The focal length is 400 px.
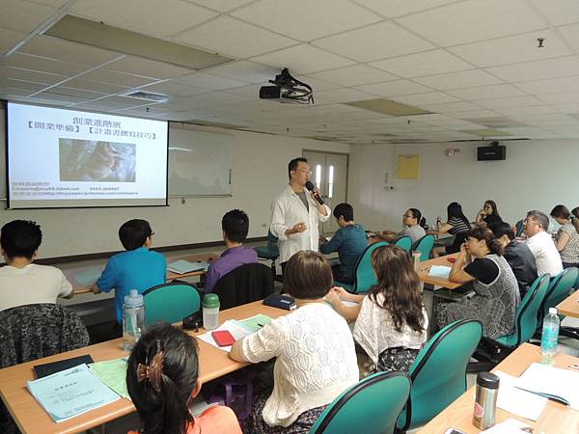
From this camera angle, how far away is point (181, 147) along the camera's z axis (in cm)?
774

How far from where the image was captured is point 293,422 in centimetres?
153

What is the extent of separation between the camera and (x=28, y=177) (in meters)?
5.91

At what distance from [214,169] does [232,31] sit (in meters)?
5.78

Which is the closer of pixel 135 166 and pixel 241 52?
pixel 241 52

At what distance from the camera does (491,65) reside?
314 centimetres

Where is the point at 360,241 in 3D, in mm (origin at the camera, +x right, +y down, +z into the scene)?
(756, 262, 4215)

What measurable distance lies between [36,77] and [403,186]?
8.32m

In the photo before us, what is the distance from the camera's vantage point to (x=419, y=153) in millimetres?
9898

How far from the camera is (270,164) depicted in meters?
9.30

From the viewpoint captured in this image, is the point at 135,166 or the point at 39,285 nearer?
the point at 39,285

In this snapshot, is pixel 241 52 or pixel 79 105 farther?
pixel 79 105

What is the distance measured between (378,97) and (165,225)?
16.0ft

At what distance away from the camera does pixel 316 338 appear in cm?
150

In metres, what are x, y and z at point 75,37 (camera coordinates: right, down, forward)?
(-1.56, -1.31, 2.89)

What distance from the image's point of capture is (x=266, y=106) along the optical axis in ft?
17.8

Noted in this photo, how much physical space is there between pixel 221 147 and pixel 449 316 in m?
6.19

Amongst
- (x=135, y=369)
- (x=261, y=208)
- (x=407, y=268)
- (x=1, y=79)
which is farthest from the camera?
(x=261, y=208)

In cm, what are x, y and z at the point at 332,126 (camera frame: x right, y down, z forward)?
(79, -167, 731)

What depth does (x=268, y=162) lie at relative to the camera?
9266mm

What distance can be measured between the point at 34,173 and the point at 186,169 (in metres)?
2.64

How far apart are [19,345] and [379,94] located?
3923 millimetres

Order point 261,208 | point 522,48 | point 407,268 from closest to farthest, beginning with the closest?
point 407,268
point 522,48
point 261,208
